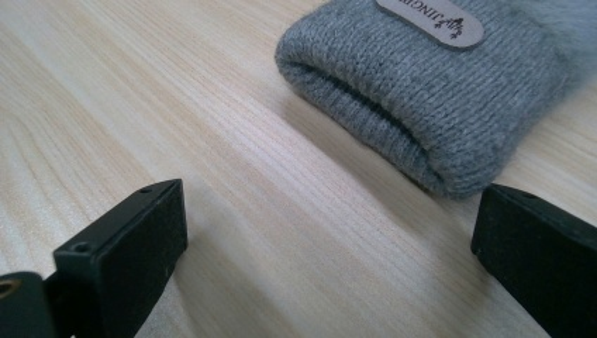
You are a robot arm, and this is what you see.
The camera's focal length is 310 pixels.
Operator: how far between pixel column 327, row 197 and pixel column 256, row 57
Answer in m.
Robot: About 0.073m.
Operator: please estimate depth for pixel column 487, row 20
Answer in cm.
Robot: About 9.3cm.
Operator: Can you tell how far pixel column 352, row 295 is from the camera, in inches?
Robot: About 3.6in.
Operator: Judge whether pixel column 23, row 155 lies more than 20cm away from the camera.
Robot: No.
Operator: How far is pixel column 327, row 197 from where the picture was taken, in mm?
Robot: About 107mm.
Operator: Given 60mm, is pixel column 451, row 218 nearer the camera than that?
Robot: No.
